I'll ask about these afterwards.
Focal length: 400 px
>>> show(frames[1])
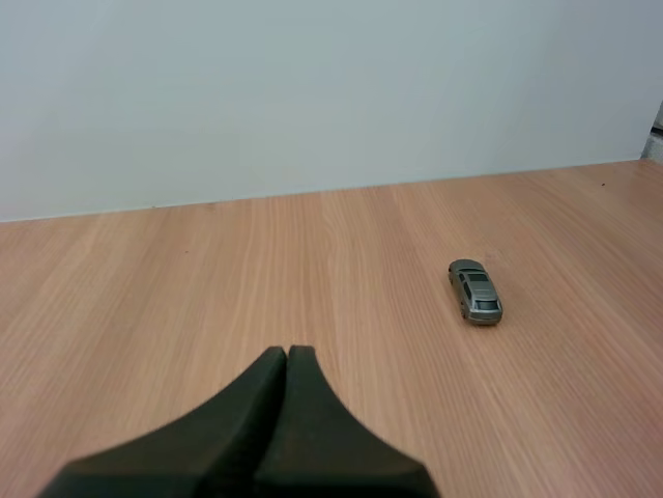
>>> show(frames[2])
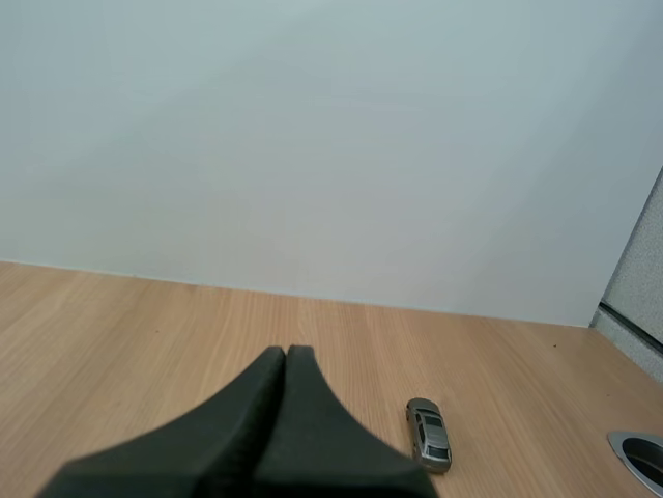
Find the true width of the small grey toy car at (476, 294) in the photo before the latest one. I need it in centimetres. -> 2.7
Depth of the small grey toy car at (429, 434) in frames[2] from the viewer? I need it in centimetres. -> 30.4
